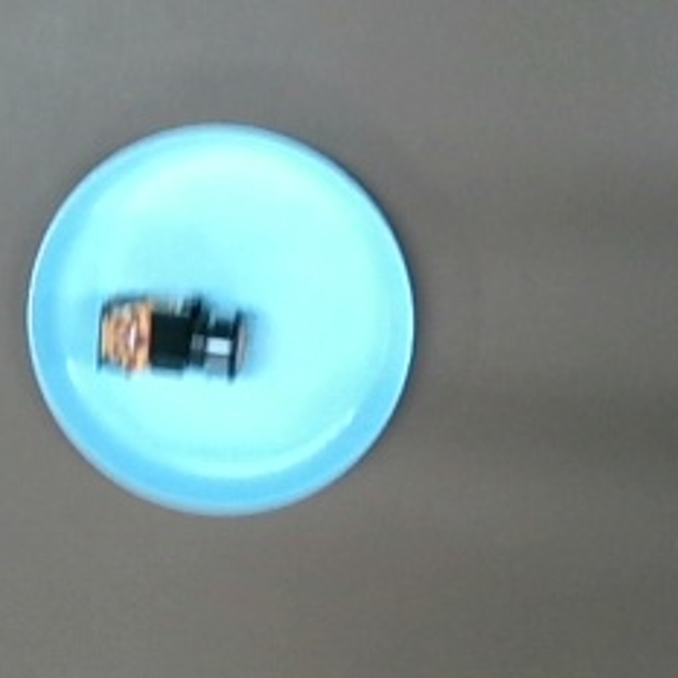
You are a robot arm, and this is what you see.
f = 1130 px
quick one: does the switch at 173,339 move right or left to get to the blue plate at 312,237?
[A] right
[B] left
[A] right
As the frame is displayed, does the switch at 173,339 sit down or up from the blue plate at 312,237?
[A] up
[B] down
[B] down
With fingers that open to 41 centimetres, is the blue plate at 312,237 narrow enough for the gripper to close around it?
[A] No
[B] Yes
[B] Yes
